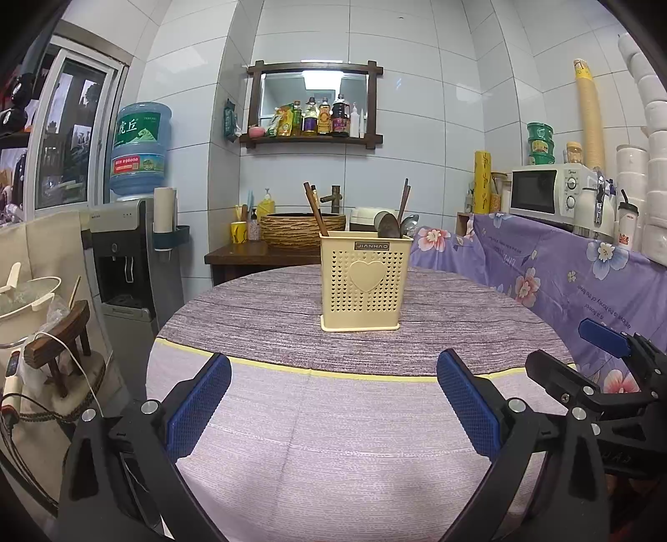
What's the depth of the point at (487, 140) in this frame? Tell me briefly.
Looks like 1212 millimeters.

Tell me the distance from the viewpoint to the point at (518, 117). Answer in a sentence.
It's 880 millimeters away.

At what distance from the camera does the point at (345, 186) appear? Tell me briefly.
About 1325 millimeters.

The point at (300, 394) — depth? Tell me briefly.
266 millimeters, roughly.

How far is the point at (272, 258) away from the point at (259, 334)? Tell me briefly.
Straight line: 603 millimeters.

What distance separates the point at (272, 258) from the camera? Tell me briefly.
Around 955 millimeters.

The point at (461, 171) closer than the point at (259, 334)?
nope

